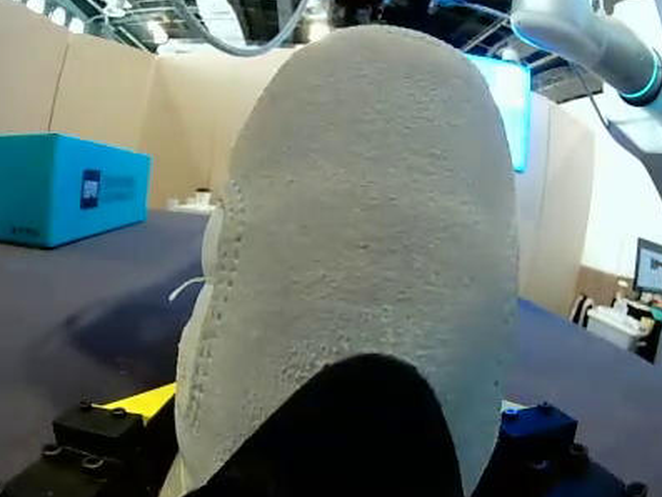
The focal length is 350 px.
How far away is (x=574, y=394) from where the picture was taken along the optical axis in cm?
18.3

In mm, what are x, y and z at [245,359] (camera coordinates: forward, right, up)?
(65, -16, -22)

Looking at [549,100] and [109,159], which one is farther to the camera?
[549,100]

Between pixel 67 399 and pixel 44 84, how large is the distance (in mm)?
2557

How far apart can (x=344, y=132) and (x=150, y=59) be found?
115.84 inches

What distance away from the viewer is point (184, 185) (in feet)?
7.565

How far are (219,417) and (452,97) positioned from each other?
8.5 centimetres

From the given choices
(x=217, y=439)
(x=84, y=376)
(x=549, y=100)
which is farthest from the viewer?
(x=549, y=100)

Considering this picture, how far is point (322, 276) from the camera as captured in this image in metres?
0.066

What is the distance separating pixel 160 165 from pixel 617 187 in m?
3.619

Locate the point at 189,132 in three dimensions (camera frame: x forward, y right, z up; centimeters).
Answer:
(226.2, -99.6, 82.6)

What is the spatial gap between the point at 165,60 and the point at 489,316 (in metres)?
2.932

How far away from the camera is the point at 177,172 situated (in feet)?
7.550

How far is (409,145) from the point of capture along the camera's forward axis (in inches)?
2.66

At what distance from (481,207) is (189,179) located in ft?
8.185

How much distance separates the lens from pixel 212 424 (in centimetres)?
6.4

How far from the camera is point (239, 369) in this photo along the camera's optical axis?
0.213ft

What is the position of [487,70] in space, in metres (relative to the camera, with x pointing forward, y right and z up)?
(1.707, 0.910, 1.023)

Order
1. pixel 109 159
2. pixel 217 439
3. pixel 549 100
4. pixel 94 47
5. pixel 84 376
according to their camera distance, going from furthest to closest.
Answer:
pixel 549 100 > pixel 94 47 > pixel 109 159 > pixel 84 376 > pixel 217 439

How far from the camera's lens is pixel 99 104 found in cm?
197.1

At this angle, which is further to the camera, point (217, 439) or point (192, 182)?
point (192, 182)

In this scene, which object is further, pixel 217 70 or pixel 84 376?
pixel 217 70

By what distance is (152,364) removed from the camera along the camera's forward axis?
16.4 cm
